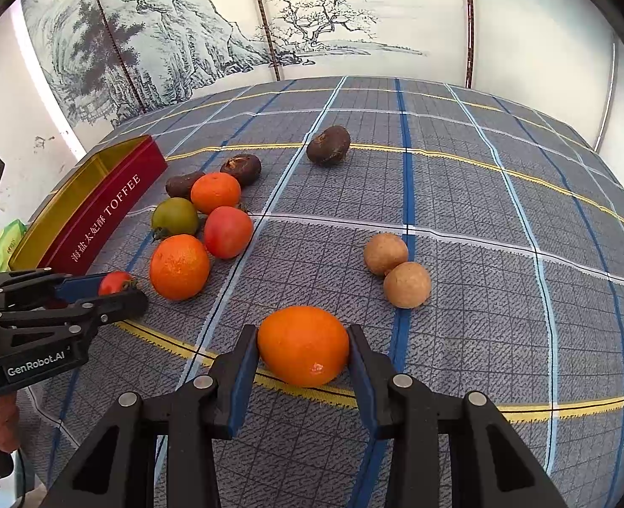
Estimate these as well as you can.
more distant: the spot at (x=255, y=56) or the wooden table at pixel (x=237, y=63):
Wooden table not visible
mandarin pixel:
(x=303, y=344)
